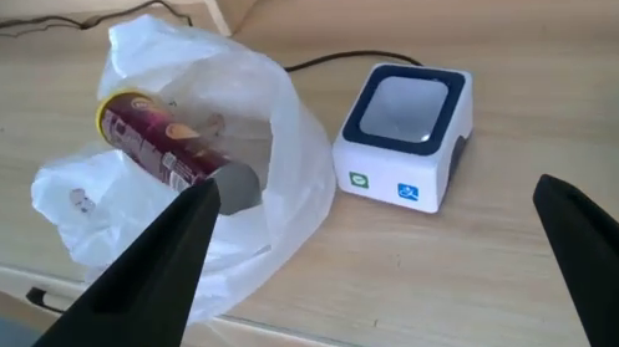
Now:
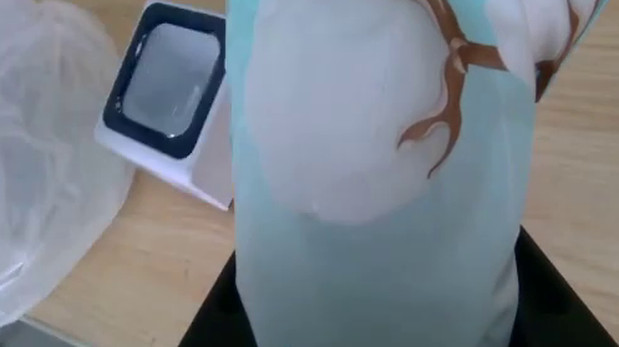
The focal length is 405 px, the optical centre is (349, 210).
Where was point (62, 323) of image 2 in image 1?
[272, 315]
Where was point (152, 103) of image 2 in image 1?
[395, 122]
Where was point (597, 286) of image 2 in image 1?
out of view
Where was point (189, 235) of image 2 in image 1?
[394, 236]
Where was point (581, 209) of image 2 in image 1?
out of view
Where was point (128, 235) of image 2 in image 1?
[330, 241]
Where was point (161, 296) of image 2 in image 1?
[377, 284]
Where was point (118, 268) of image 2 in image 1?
[326, 265]
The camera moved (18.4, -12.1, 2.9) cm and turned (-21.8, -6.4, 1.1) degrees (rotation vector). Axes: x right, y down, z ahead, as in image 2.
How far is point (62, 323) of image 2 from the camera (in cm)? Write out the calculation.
Match in image 1: (272, 315)
Lens distortion: small
Without the rotation = (272, 315) rotated by (21.8, 6.4, -1.1) degrees = (320, 159)
Parallax in x = 320 − 62 = 258 px
Pixels from centre = 320 − 349 = -29 px
Depth = (focal length × move right − pixels from centre × move ahead) / parallax = (405 × 18.4 − (-29) × 2.9) / 258 = (7452 − (-84.1)) / 258 = 7536.1 / 258 = 29.2 cm
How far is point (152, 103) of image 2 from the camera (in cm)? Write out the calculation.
Match in image 1: (395, 122)
Lens distortion: small
Without the rotation = (395, 122) rotated by (21.8, 6.4, -1.1) degrees = (451, -70)
Parallax in x = 451 − 152 = 299 px
Pixels from centre = 451 − 349 = 102 px
Depth = (focal length × move right − pixels from centre × move ahead) / parallax = (405 × 18.4 − 102 × 2.9) / 299 = (7452 − 295.8) / 299 = 7156.2 / 299 = 23.9 cm
